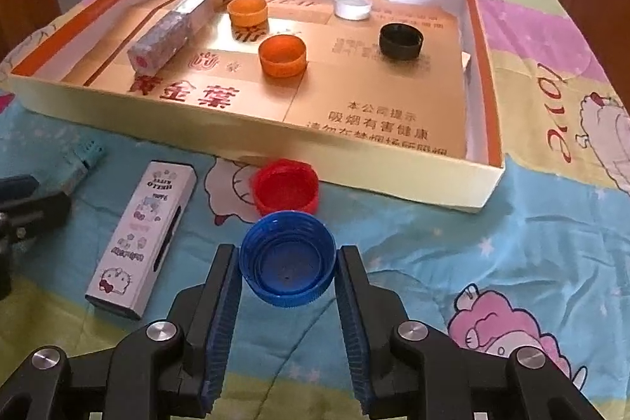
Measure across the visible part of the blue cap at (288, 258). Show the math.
Physical span ≈ 3.0 cm
Edge pixels: (254, 224), (322, 292)
Apparent span = √((322 - 254)² + (292 - 224)²) = 96 px
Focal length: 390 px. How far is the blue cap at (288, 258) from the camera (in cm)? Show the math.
Distance from the camera = focal length × physical span / apparent span = 390 × 3.0 / 96 = 12.2 cm
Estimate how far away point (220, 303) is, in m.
0.088
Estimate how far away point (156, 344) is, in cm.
7.0
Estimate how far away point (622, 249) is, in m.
0.154
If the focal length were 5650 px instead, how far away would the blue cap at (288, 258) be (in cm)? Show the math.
Distance from the camera = focal length × physical span / apparent span = 5650 × 3.0 / 96 = 176.6 cm
